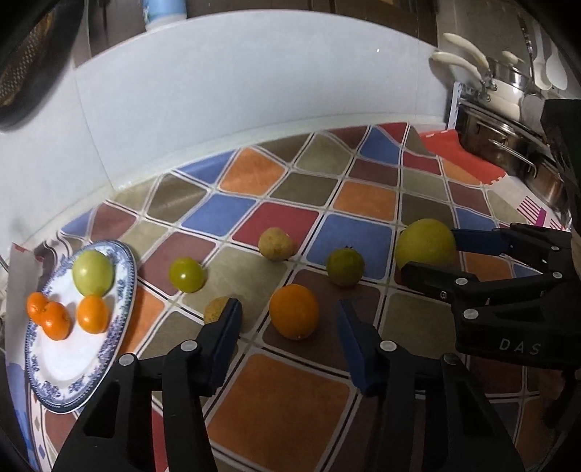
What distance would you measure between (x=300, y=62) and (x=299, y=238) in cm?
25.5

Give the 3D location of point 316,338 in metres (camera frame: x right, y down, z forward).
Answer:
(0.019, 0.060, 0.136)

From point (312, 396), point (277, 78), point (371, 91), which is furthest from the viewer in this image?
point (371, 91)

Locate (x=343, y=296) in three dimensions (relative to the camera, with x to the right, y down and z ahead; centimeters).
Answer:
(4.0, 3.6, 15.7)

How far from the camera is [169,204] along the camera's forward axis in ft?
0.84

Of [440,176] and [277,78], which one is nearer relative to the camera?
[277,78]

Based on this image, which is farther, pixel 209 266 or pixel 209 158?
pixel 209 158

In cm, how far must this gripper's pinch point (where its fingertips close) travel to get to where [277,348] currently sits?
3.1

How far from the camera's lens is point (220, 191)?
0.28 metres

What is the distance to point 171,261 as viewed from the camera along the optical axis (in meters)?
0.19

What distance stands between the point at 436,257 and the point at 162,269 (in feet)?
0.76

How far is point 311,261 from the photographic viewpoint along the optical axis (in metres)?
0.18

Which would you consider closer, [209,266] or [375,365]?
[375,365]

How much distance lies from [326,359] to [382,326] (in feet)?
0.15

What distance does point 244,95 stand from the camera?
24.5 cm

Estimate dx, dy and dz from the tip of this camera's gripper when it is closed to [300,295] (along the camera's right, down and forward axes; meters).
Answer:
(0.008, -0.006, 0.001)

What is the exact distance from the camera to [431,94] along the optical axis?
0.34 meters

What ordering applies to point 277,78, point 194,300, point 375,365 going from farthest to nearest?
1. point 277,78
2. point 194,300
3. point 375,365

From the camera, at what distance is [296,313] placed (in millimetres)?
125

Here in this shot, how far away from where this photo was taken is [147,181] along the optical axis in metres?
0.24

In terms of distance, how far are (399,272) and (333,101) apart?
0.935ft

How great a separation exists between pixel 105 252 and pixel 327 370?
0.862 feet

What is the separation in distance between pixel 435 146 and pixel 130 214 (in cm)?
55.5

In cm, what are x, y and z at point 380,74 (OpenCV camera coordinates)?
(16.4, -30.6, 28.2)

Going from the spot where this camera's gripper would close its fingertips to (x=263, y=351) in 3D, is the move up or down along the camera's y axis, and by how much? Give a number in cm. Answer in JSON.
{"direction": "down", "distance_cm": 3.3}

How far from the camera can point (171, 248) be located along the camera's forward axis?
207mm

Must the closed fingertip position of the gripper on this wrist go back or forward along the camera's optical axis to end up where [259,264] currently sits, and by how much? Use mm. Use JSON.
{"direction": "forward", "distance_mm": 54}
